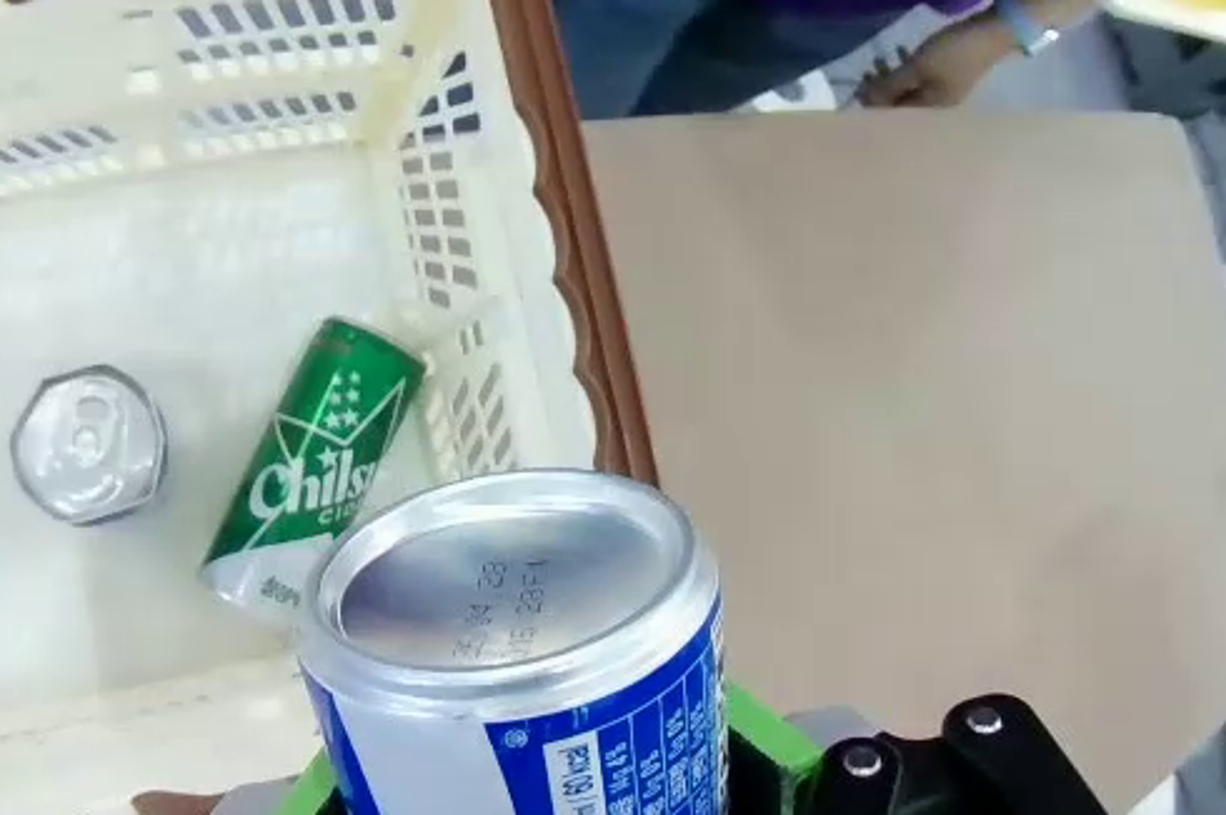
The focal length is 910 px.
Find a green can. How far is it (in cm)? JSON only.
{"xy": [314, 463], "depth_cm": 37.1}
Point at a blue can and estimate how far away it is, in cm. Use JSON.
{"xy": [531, 746], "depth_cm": 8.6}
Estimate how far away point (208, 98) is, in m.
0.344
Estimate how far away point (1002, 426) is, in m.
0.555
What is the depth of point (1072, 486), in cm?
57.3
